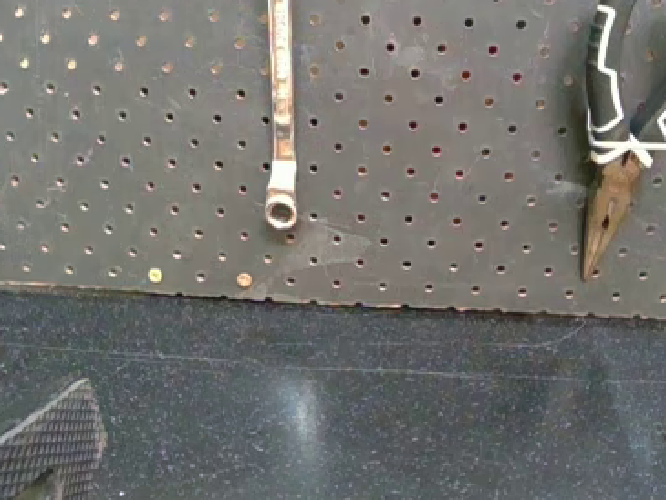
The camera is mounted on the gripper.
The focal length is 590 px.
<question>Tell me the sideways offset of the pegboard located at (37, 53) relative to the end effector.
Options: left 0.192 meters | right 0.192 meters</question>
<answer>left 0.192 meters</answer>
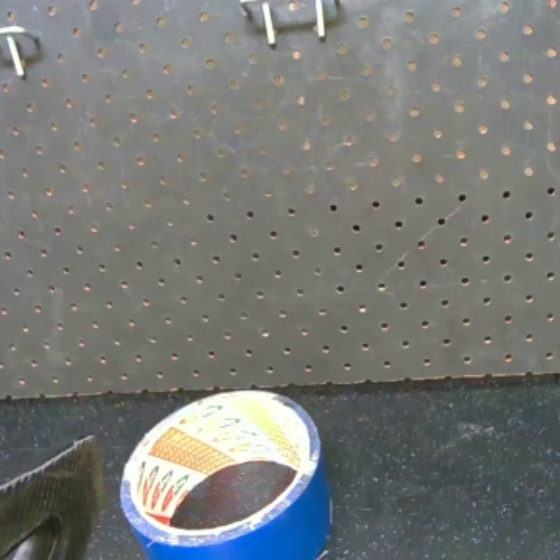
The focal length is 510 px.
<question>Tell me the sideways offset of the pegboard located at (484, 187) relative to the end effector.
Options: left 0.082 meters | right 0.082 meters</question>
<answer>right 0.082 meters</answer>
